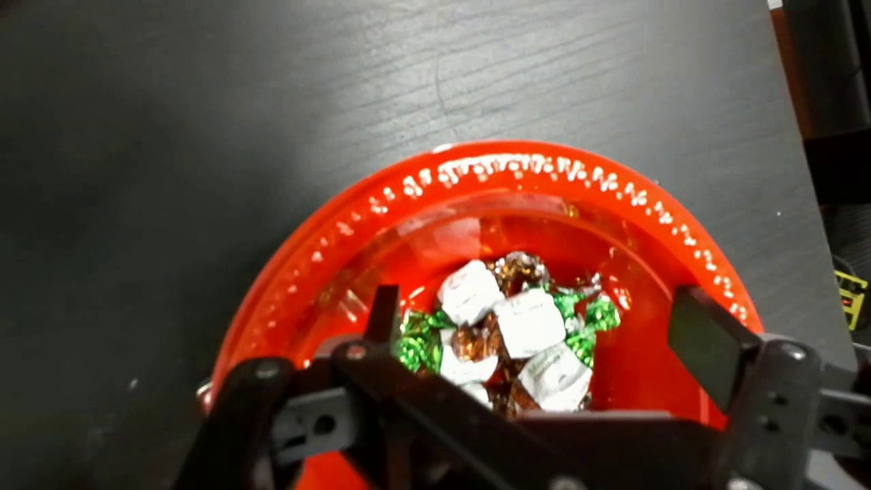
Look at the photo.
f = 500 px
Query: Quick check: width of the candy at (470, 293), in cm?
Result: 2.2cm
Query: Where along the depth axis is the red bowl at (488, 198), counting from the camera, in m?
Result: 0.146m
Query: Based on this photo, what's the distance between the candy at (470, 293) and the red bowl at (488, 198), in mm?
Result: 47mm
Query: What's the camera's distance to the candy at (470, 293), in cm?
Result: 18.1cm
